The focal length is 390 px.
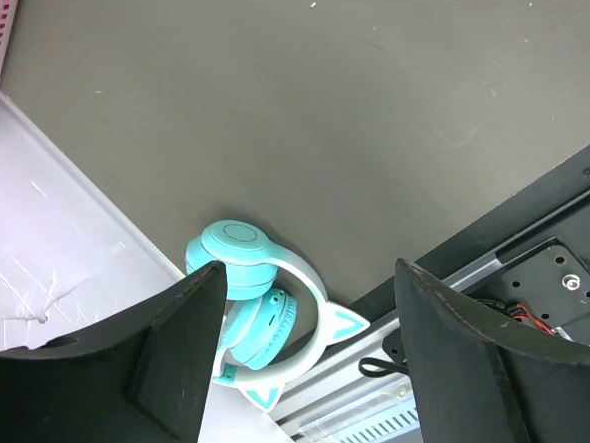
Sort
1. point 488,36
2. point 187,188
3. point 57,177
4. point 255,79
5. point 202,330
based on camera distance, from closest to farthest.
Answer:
point 202,330 < point 488,36 < point 255,79 < point 187,188 < point 57,177

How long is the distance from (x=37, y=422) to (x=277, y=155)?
1.092ft

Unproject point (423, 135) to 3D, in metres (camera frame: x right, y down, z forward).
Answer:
(0.107, -0.072, 0.323)

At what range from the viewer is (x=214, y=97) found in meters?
0.373

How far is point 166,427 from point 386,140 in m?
0.291

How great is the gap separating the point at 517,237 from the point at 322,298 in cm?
18.8

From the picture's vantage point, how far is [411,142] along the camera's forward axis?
1.079ft

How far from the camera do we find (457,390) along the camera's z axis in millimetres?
84

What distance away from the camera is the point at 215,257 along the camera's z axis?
0.355m

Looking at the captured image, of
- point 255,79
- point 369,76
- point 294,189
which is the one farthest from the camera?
point 294,189

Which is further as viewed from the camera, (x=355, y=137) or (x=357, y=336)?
(x=357, y=336)

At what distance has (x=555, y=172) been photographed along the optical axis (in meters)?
0.302

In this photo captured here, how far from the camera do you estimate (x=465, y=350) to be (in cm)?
8.0

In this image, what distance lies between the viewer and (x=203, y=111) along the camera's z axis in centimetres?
38.2

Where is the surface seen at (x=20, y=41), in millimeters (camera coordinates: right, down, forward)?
(-295, -194, 422)

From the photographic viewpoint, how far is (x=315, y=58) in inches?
12.90

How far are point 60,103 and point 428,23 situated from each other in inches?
15.43

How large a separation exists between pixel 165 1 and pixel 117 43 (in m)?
0.070

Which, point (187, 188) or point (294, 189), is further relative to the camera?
point (187, 188)

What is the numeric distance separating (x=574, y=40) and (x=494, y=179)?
4.36 inches

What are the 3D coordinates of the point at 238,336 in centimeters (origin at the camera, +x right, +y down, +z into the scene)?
(-5.5, 11.2, 38.1)

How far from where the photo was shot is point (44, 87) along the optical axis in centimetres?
43.6

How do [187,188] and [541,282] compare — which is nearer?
[541,282]
